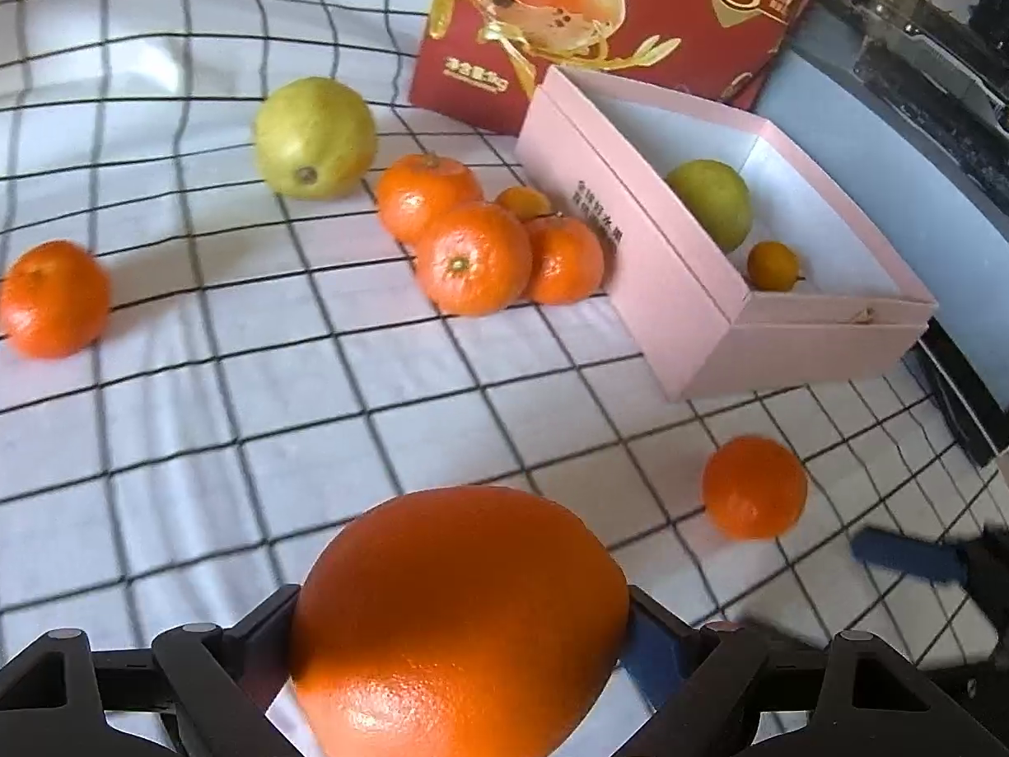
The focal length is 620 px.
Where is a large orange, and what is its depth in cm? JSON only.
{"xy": [460, 620], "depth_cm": 11.1}
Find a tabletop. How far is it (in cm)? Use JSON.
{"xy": [126, 439], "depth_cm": 18.9}
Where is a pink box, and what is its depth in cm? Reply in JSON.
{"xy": [703, 315], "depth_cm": 23.0}
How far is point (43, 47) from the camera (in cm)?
21.5
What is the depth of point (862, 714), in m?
0.06
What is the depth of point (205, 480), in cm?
18.9
